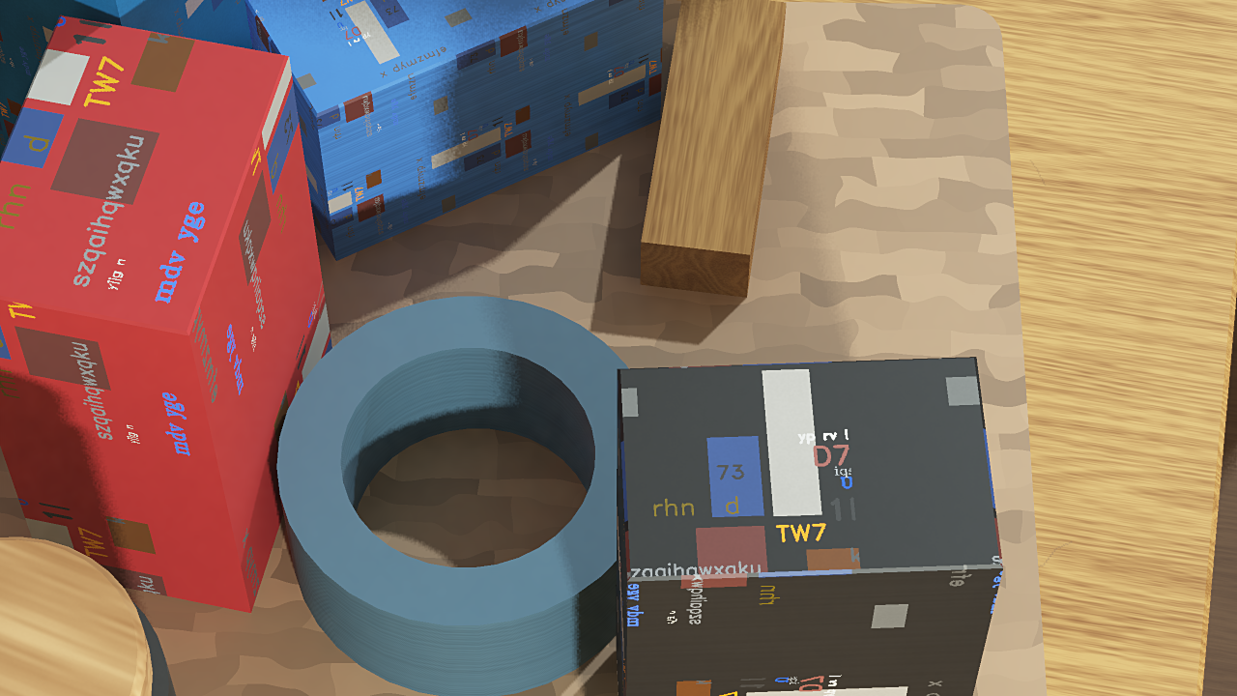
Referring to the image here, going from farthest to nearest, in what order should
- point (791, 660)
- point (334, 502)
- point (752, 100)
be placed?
point (752, 100) → point (334, 502) → point (791, 660)

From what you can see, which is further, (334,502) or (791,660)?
(334,502)

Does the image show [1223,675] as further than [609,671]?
Yes

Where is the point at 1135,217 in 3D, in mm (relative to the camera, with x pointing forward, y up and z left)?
(981, 44, -173)

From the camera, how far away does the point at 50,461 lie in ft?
2.77

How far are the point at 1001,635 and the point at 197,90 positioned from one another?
0.969ft

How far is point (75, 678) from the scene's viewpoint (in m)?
0.72

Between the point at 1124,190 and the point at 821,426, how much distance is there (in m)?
0.28

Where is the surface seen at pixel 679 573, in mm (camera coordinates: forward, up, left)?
(725, -56, -15)

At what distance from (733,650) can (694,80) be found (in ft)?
0.91

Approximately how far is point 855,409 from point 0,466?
0.31 meters

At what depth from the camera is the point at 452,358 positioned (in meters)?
0.90

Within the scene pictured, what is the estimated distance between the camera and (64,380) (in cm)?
80.2

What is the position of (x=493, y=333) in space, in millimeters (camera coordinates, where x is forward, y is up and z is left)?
(898, 5, 38)

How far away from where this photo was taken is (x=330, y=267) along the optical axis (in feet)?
3.18

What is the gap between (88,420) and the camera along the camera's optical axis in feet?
2.68

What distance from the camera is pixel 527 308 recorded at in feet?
2.96

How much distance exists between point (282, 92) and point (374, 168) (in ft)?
0.41

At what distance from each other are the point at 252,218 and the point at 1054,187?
1.002 feet

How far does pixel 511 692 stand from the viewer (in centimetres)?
88.5

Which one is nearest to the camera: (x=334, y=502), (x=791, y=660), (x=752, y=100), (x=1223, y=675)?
(x=791, y=660)

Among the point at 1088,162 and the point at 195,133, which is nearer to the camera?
the point at 195,133

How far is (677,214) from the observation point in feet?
3.12
